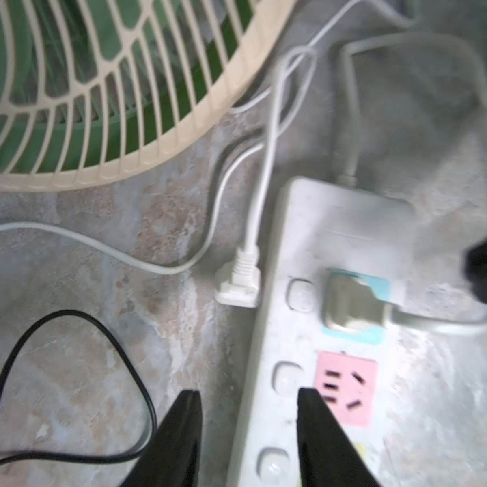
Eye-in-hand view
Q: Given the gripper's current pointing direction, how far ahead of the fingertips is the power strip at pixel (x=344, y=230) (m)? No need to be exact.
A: About 0.07m.
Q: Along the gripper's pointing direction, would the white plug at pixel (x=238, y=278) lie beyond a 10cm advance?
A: No.
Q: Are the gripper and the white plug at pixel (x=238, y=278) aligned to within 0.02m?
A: Yes.
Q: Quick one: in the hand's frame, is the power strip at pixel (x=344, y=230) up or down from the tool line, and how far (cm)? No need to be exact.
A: 3cm up.
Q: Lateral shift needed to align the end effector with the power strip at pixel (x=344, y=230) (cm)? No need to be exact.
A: 5cm to the right.
